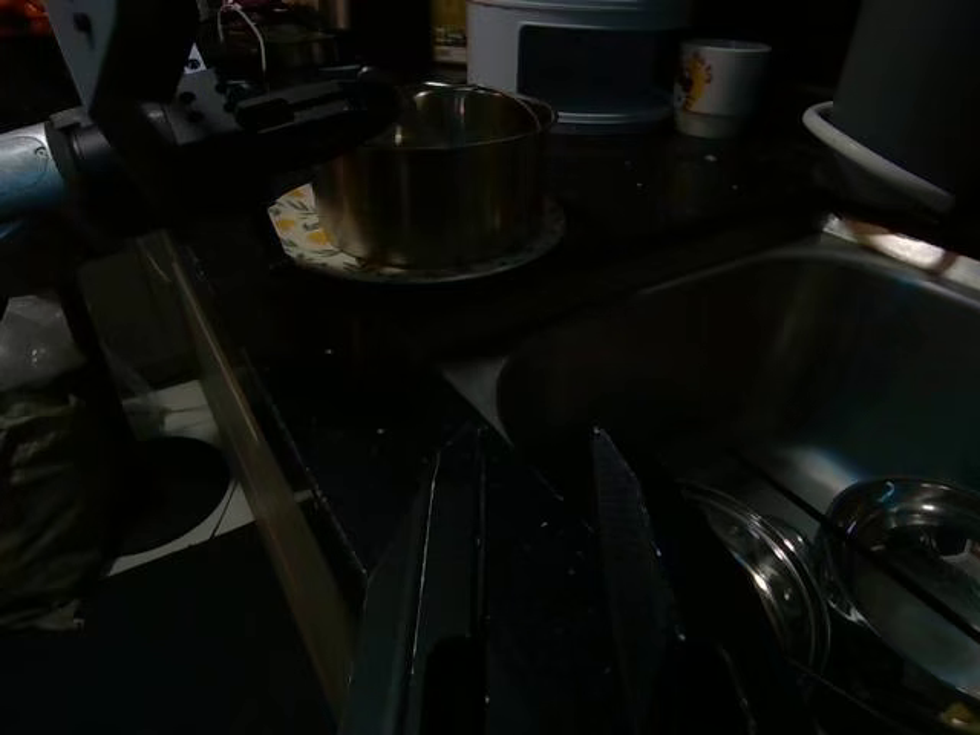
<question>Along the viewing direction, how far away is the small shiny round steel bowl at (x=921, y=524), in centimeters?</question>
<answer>42.4 centimeters.</answer>
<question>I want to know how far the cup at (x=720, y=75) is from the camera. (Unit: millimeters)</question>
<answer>587 millimeters.</answer>
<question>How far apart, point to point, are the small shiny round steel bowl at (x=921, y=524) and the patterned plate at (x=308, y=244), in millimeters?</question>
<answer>452 millimeters.</answer>
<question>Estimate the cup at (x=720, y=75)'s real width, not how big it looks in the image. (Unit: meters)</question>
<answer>0.080 meters.</answer>
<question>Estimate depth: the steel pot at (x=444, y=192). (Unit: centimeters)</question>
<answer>31.7 centimeters.</answer>
